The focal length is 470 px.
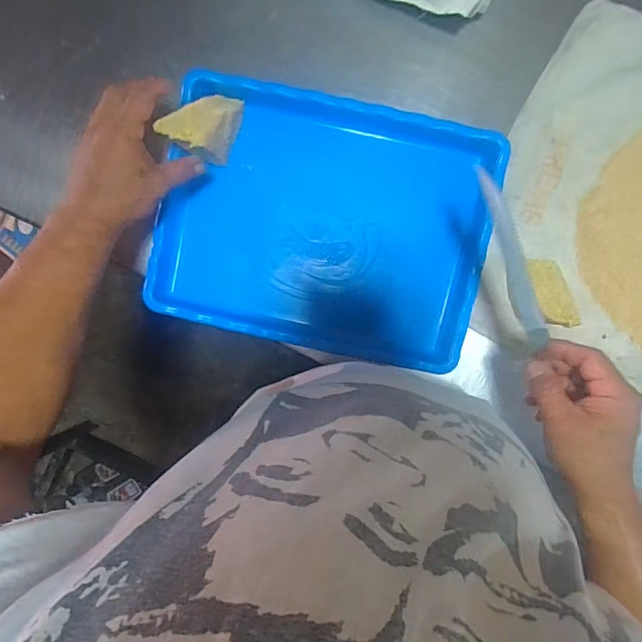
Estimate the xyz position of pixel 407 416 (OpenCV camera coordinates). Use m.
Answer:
(0.063, 0.070, 0.342)

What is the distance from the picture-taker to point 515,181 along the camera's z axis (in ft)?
1.873

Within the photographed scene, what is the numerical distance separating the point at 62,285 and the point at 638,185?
2.081 feet

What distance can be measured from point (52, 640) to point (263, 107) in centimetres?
52.9

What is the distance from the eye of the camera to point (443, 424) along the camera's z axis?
0.348 m

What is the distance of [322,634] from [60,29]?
0.686 meters

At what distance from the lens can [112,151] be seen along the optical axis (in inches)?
16.64

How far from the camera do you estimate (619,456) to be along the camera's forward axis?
390mm

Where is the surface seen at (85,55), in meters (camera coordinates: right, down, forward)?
(-0.286, -0.322, 0.568)

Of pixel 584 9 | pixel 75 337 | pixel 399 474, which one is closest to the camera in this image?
pixel 399 474

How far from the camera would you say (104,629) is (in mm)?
160

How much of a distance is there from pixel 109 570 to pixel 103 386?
1.509 metres

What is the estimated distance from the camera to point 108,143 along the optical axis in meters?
0.422

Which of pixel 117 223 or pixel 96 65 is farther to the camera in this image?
pixel 96 65

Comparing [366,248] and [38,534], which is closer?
[38,534]

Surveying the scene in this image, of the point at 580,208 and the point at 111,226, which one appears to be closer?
the point at 111,226

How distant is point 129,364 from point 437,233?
1.255m

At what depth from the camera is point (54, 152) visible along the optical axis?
0.585 m

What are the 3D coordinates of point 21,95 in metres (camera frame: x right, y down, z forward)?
(-0.367, -0.276, 0.569)

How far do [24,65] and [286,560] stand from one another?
2.142 ft

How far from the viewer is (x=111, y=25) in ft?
1.857

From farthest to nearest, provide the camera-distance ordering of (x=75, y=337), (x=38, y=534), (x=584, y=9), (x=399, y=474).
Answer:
1. (x=584, y=9)
2. (x=75, y=337)
3. (x=399, y=474)
4. (x=38, y=534)

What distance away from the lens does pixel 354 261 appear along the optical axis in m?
0.581
